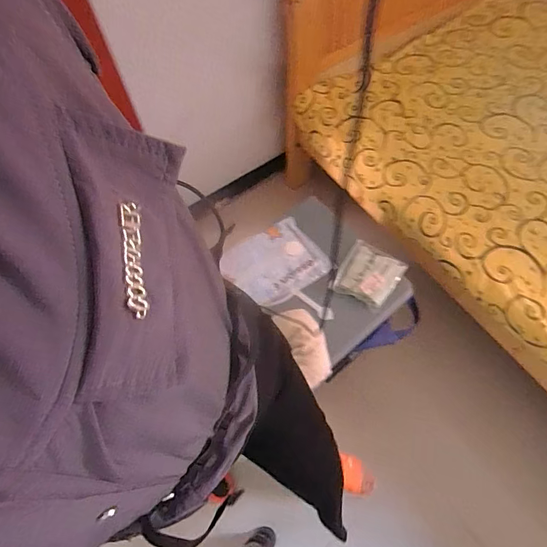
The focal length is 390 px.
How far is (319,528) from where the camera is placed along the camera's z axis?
42.47 inches

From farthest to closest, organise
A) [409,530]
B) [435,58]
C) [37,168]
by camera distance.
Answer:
[435,58], [409,530], [37,168]

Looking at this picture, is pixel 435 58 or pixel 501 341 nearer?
pixel 501 341

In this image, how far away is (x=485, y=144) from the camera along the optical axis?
3.900 ft

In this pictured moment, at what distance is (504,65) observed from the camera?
132.1cm

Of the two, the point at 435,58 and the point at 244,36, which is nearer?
the point at 244,36

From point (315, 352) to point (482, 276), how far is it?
482 mm

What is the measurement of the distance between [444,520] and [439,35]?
1.584 metres

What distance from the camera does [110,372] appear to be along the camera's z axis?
6.07 inches

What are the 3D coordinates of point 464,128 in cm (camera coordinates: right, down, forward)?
(59.8, -45.5, 122.1)

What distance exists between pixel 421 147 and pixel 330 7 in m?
0.479

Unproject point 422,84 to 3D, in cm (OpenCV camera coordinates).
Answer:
(49.9, -63.2, 130.0)

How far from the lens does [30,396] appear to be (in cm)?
14.2

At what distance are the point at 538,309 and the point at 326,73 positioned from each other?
94.0 centimetres

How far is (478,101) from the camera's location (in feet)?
4.121

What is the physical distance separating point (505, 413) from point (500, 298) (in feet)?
1.438

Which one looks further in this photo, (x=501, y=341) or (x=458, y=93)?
(x=458, y=93)

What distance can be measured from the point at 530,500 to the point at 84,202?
1388 mm

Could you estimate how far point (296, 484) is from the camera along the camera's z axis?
754 millimetres

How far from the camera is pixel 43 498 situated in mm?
168

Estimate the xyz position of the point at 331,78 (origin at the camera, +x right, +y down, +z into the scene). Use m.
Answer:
(0.193, -0.646, 1.291)

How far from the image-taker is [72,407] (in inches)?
6.03

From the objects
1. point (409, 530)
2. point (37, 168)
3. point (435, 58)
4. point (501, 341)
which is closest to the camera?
point (37, 168)
